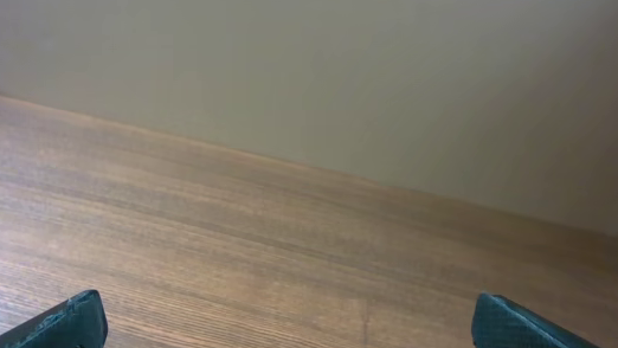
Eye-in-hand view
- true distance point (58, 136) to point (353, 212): 17.0 inches.
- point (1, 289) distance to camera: 11.7 inches.
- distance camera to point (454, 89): 21.8 inches.
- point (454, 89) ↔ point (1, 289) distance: 22.1 inches.
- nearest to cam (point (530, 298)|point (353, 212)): Point (530, 298).
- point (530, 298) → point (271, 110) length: 16.6 inches.
